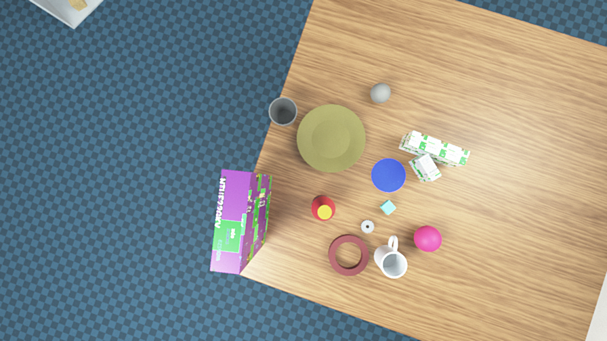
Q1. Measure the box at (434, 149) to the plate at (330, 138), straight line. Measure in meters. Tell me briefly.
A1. Best guess: 0.28 m.

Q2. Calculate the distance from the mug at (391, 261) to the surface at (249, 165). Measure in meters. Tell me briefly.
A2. Estimated: 0.90 m.

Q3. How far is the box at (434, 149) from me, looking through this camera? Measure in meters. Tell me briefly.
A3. Estimated at 0.80 m.

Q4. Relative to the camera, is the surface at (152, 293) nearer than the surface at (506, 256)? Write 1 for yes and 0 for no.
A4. 0

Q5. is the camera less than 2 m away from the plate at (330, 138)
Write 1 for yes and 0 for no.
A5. 1

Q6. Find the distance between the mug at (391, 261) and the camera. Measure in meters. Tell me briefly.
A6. About 0.88 m.

